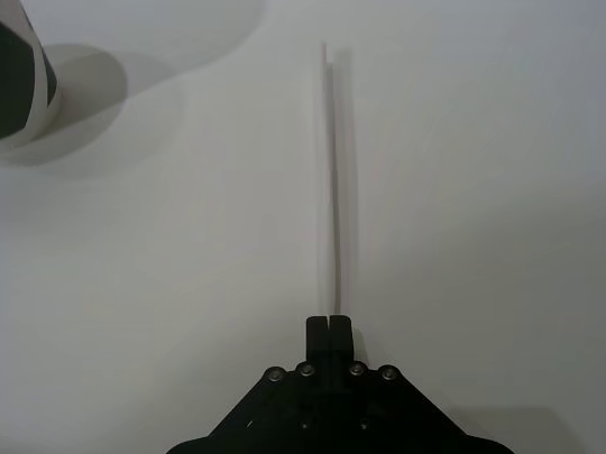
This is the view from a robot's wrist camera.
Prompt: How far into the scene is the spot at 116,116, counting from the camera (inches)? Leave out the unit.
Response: 9.4

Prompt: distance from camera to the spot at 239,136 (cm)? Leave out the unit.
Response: 22.9

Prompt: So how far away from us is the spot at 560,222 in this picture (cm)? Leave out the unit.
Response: 20.1

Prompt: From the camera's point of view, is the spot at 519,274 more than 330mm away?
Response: Nope

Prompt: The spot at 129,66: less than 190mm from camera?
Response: Nope

